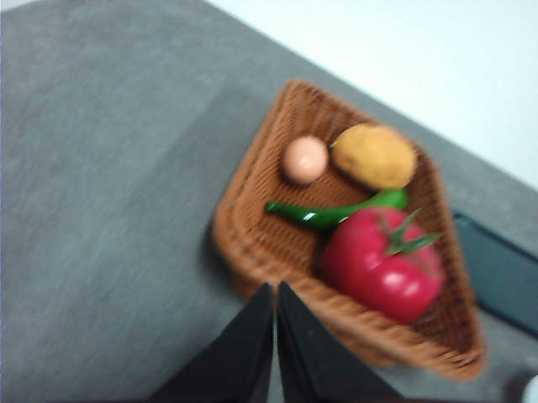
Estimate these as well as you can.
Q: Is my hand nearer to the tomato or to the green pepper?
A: the tomato
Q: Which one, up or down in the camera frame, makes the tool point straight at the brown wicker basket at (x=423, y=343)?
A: down
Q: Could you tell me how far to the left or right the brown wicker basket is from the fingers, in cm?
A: right 8.6 centimeters
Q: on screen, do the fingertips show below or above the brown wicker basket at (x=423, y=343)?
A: above
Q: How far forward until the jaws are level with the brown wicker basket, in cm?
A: 7.8 centimeters
